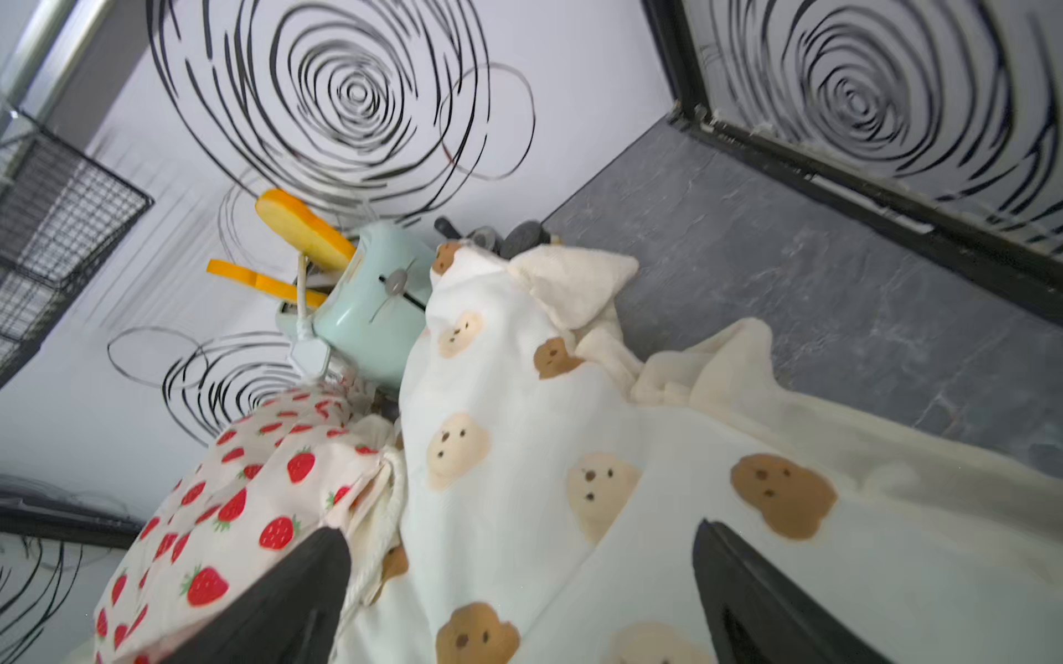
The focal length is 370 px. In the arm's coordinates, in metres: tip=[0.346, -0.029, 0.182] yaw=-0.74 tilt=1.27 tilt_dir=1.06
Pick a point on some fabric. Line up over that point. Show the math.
Fabric: pixel (297, 471)
Going straight down, the gripper lands at: (626, 583)
Error right in the picture ≈ -0.175 m
Error up in the picture ≈ 0.062 m
Picture right, in the arm's axes = (cos(yaw), sin(yaw)) = (cos(-0.74), sin(-0.74)) = (0.738, -0.674)
Picture up, in the arm's axes = (-sin(yaw), cos(yaw)) = (0.674, 0.738)
Move = error right × picture right + error up × picture up = -0.175 × (0.738, -0.674) + 0.062 × (0.674, 0.738) = (-0.087, 0.164) m
New position = tip + move = (0.346, -0.029) + (-0.087, 0.164) = (0.259, 0.135) m
Length of the move = √((-0.087)² + 0.164²) = 0.186 m
Lined up before moving (within 0.02 m)? 0.186 ≥ 0.02, so no
